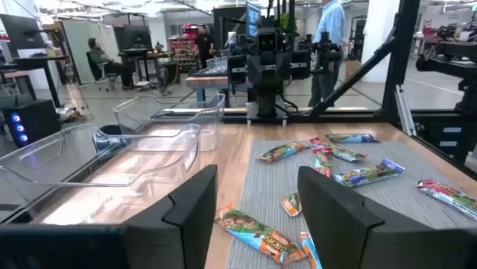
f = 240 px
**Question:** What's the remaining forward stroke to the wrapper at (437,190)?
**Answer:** around 9.3 in

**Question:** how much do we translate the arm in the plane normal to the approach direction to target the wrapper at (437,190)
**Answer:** right by 12.1 in and down by 6.2 in

